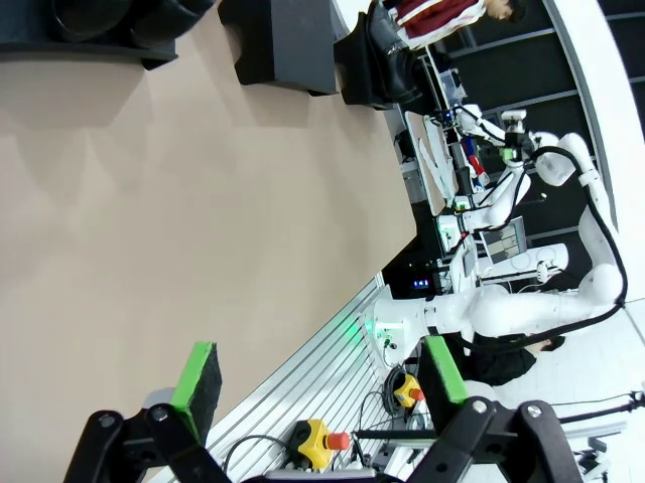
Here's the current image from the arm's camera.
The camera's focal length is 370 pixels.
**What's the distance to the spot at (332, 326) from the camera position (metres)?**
Close to 0.873 m.

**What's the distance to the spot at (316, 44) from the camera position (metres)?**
Close to 0.583 m.

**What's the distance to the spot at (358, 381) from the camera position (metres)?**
Close to 0.930 m.

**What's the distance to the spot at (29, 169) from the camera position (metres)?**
Close to 0.236 m.

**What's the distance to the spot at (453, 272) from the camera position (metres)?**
Close to 2.107 m.

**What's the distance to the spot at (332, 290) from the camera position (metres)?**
Close to 0.634 m.

